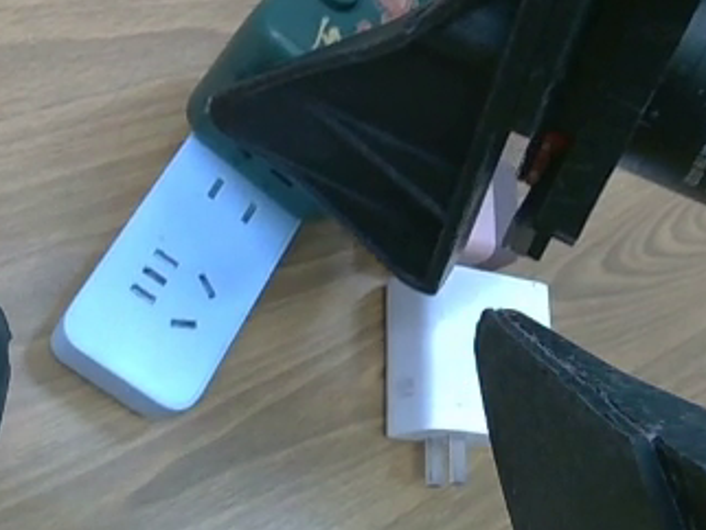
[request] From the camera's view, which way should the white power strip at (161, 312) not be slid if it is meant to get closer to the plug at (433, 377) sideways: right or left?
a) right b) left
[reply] b
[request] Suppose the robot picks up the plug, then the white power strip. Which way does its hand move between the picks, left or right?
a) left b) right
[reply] a
